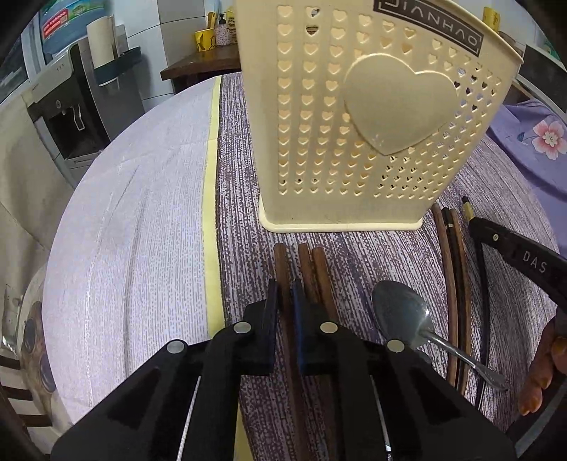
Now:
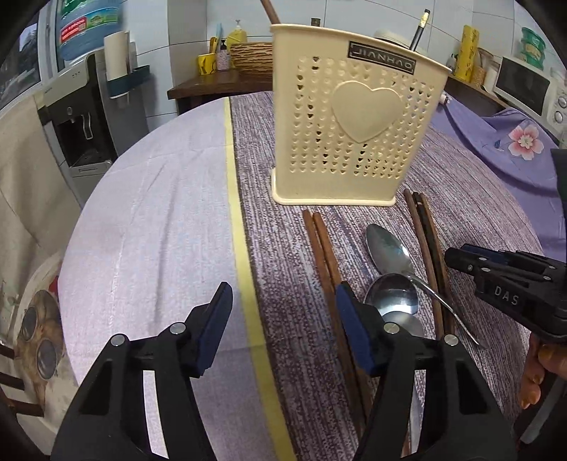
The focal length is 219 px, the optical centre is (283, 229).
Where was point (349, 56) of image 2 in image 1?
[377, 8]
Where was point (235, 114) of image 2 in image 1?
[225, 96]
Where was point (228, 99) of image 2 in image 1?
[219, 79]
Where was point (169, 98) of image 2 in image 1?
[163, 78]
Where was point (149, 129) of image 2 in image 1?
[144, 112]
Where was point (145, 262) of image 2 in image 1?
[111, 310]
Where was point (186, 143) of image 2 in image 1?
[164, 138]
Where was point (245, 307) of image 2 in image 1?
hidden
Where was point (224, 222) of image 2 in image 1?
[196, 259]
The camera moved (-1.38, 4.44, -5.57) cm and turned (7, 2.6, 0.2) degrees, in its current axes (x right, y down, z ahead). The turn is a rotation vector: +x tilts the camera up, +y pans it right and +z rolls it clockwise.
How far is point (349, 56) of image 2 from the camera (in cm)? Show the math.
Same point in image 1: (377, 8)
Lens distortion: too large to triangulate
Depth ≈ 10.4 cm
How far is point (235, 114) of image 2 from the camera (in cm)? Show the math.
Same point in image 1: (225, 96)
Lens distortion: too large to triangulate
Depth ≈ 35.2 cm
